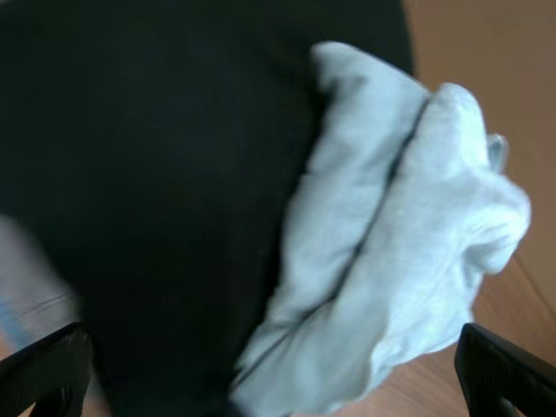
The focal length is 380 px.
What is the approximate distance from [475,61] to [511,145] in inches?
4.54

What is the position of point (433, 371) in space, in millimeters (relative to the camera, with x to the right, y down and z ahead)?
(199, 208, 476)

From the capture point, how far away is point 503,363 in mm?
76

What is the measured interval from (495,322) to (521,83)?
378 millimetres

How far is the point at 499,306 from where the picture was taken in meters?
0.569

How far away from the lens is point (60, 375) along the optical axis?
82 mm

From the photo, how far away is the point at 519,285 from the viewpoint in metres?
0.604

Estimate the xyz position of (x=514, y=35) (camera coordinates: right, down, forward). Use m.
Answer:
(0.194, -0.142, 0.305)

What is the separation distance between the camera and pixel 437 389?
0.483m

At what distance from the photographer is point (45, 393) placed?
3.07 inches

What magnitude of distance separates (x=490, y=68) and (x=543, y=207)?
22.2cm

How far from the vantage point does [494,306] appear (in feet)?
1.830

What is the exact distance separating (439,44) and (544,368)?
348 mm

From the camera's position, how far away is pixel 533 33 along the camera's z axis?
295 millimetres

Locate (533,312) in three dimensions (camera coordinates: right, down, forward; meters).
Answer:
(0.440, 0.179, 0.640)

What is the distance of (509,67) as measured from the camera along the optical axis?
0.332 meters
